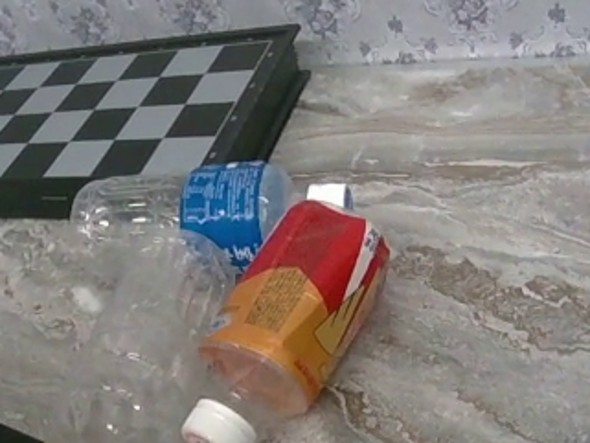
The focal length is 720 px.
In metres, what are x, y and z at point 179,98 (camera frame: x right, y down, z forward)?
(-0.084, -0.088, 0.526)

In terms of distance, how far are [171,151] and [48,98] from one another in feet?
0.552

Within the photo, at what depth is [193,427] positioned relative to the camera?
0.303 metres

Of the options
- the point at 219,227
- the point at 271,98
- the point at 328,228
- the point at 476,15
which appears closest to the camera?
the point at 328,228

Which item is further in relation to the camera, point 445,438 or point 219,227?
point 219,227

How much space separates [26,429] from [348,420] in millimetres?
177

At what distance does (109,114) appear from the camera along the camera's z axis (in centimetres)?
53.2

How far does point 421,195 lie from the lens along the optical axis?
0.446 meters

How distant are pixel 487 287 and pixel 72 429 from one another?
22.0cm

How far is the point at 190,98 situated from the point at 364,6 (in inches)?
6.37

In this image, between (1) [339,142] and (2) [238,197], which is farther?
(1) [339,142]

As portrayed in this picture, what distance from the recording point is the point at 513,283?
37.7 cm

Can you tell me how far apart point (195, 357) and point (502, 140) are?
0.250 m

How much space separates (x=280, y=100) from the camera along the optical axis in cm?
53.8

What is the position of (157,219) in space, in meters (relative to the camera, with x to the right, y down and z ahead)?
(-0.078, -0.001, 0.401)

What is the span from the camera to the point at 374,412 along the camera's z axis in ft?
1.099

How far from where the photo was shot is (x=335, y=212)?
0.355 meters

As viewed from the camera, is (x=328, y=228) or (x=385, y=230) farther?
(x=385, y=230)

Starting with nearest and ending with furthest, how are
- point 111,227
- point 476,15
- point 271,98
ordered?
point 111,227 < point 271,98 < point 476,15

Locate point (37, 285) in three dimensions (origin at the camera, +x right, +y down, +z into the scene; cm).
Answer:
(-17.2, 4.3, 46.6)

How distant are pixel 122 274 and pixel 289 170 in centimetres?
16.3

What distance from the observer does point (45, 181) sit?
489 mm

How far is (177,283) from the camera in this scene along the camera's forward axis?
35.3 cm
